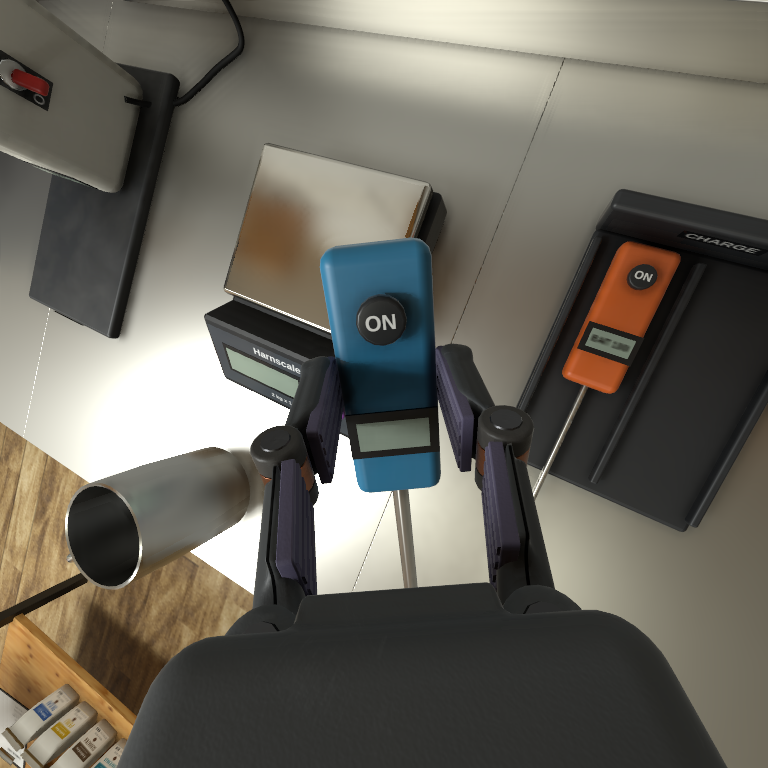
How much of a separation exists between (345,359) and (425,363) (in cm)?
3.1

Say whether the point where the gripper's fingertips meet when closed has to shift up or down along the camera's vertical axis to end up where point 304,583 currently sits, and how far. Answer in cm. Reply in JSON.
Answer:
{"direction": "down", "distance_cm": 4.0}

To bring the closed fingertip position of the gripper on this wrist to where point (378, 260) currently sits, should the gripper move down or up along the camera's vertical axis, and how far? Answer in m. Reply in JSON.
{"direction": "up", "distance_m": 0.047}

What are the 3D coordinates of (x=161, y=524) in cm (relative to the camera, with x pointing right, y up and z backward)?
(-19.4, -12.2, -31.3)

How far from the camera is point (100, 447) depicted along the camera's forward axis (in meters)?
0.493

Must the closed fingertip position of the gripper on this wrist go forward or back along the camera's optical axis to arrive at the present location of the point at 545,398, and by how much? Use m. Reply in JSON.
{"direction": "forward", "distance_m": 0.166}

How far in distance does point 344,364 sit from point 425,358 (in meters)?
0.031

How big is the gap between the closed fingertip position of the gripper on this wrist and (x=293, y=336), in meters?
0.211

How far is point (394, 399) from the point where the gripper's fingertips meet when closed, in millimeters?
10

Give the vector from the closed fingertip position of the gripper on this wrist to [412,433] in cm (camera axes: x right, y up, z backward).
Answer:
(1.0, -1.6, -1.4)

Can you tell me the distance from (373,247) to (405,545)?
152mm

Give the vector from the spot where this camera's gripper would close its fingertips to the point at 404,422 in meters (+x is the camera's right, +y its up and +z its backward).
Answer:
(0.006, -0.011, -0.012)

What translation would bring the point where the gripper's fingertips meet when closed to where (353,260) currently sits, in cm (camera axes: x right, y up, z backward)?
(-1.2, 4.7, 1.4)

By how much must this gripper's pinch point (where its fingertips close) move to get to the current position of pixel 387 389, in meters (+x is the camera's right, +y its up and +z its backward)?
(-0.001, 0.003, -0.007)

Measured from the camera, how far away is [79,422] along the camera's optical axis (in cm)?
50.4

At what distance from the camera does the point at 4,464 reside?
2038mm

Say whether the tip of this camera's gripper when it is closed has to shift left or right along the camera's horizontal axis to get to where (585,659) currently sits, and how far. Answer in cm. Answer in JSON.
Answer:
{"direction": "right", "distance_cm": 2.3}

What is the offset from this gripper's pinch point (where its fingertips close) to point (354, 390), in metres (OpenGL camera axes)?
(-0.014, 0.002, -0.007)

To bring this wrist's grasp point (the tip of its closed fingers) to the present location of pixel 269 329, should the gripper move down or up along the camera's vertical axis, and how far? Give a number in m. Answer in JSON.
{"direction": "up", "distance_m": 0.054}

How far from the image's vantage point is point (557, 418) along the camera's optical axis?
0.985 ft
